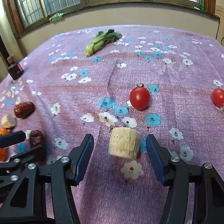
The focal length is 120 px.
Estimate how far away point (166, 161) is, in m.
0.074
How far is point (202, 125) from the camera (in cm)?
14.0
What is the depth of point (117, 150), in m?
0.112
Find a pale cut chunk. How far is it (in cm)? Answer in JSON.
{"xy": [124, 142], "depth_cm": 11.2}
